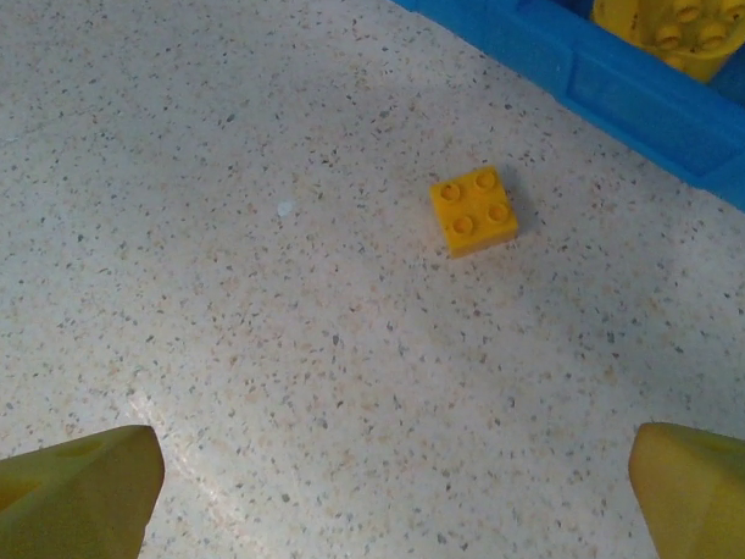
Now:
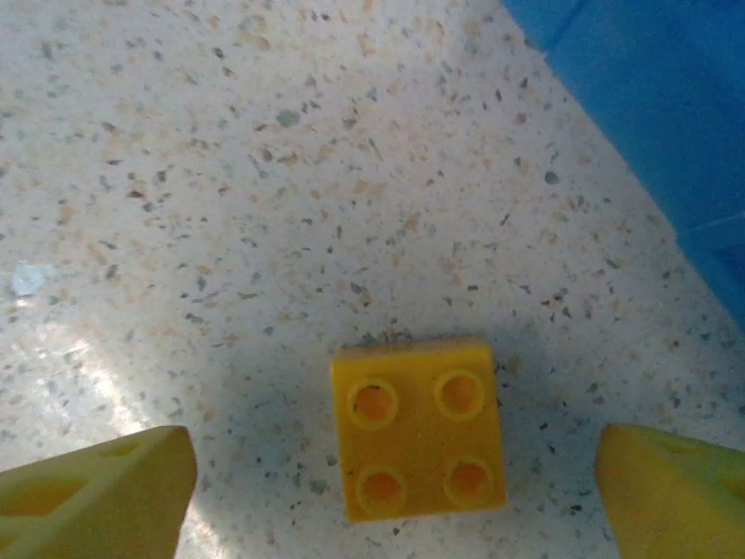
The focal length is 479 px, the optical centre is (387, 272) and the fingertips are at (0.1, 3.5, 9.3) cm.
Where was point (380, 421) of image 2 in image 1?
[453, 197]
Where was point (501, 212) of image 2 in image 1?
[489, 126]
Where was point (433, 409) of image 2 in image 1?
[475, 190]
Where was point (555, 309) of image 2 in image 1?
[526, 160]
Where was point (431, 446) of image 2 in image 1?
[477, 202]
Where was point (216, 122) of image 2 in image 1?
[353, 124]
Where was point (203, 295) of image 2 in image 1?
[363, 195]
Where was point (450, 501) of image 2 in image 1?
[491, 224]
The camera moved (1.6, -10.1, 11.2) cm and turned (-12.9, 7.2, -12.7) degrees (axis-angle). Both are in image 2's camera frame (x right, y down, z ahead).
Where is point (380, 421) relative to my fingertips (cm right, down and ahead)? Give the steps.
Match in image 1: (453, 197)
Lens distortion: small
Corrected for the turn = (453, 197) rotated by (12.9, -7.2, 12.7) degrees = (423, 94)
Disparity in y = 94 - 421 = -327 px
Pixels from centre = 94 - 272 = -178 px
Depth = (focal length * move down - pixels from centre * move ahead) / disparity = (479 * (-10.1) - (-178) * 11.2) / (-327) = (-4837.9 - (-1993.6)) / (-327) = -2844.3 / (-327) = 8.7 cm
Right of the camera = (x - centre x) * depth / focal length = (380 - 387) * 8.7 / 479 = -0.1 cm
Down from the camera = (y - centre y) * depth / focal length = (421 - 272) * 8.7 / 479 = 2.7 cm
Offset = (right, down, depth) - fingertips = (-0.1, 2.7, 8.7) - (0.1, 3.5, 9.3) = (-0.2, -0.8, -0.6) cm
Between the fingers? yes
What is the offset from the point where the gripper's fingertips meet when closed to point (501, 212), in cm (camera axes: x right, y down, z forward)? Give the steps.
Match in image 1: (489, 126)
Lens distortion: small
Corrected for the turn = (489, 126) rotated by (12.9, -7.2, 12.7) degrees = (478, 26)
Disparity in y = 26 - 212 = -186 px
Pixels from centre = 26 - 272 = -246 px
Depth = (focal length * move down - pixels from centre * move ahead) / disparity = (479 * (-10.1) - (-246) * 11.2) / (-186) = (-4837.9 - (-2755.2)) / (-186) = -2082.7 / (-186) = 11.2 cm
Right of the camera = (x - centre x) * depth / focal length = (501 - 387) * 11.2 / 479 = 2.7 cm
Down from the camera = (y - centre y) * depth / focal length = (212 - 272) * 11.2 / 479 = -1.4 cm
Offset = (right, down, depth) - fingertips = (2.7, -1.4, 11.2) - (0.1, 3.5, 9.3) = (2.6, -4.9, 1.9) cm
Between the fingers? no
